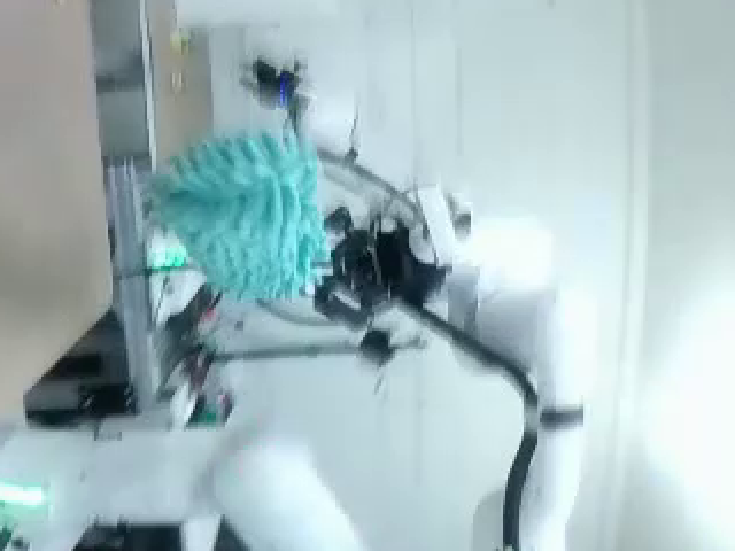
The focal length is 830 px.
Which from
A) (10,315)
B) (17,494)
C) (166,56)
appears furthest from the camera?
(166,56)

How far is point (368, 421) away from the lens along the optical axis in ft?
13.07

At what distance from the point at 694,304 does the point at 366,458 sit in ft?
5.68

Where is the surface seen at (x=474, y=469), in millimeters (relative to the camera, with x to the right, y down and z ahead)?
(549, 957, 4084)

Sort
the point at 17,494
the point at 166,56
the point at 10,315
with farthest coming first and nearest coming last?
the point at 166,56
the point at 17,494
the point at 10,315

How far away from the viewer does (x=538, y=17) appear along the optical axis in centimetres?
368.0

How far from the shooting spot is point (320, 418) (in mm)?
3959

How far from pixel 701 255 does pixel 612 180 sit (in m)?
0.60

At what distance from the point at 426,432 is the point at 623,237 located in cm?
135.4

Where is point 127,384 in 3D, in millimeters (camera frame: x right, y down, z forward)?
(-593, 268, 1997)

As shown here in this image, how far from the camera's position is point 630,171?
12.674 feet

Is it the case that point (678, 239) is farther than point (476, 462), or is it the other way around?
point (476, 462)

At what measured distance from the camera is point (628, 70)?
12.331 ft

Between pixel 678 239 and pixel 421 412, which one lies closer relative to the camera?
pixel 678 239

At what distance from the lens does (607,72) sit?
375.8 cm

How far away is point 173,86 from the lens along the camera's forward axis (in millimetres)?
2135

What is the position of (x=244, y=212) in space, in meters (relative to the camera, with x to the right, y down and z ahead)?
(-0.081, -0.043, 0.551)

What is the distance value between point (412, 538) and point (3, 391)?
148.08 inches

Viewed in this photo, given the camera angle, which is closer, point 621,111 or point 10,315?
point 10,315

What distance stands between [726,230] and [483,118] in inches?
47.30

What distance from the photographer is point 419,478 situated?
4078 mm

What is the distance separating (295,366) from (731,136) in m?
2.21

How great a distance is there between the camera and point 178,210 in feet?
1.83
